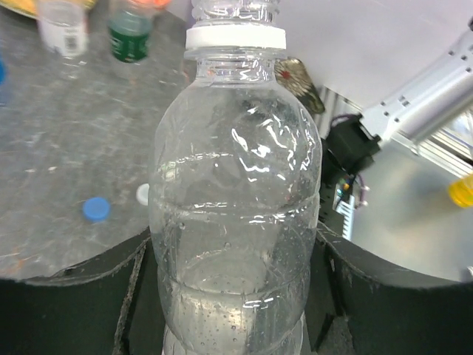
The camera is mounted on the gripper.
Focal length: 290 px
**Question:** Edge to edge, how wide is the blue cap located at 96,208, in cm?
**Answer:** 3.3 cm.

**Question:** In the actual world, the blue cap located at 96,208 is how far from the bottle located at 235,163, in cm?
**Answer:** 37.2 cm.

